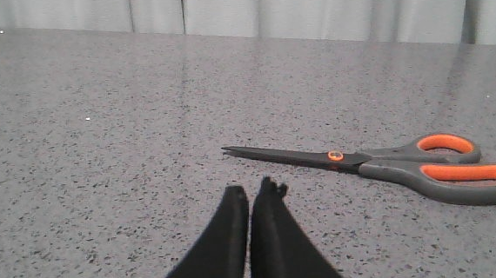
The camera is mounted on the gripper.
Q1. Is the whole scissors at column 447, row 176 still farther away than 110 mm along the line the tool tip is pointing? (Y/N)
A1. Y

Q2. Should you shift left or right to be lined up with the whole scissors at column 447, row 176?
A2. Right

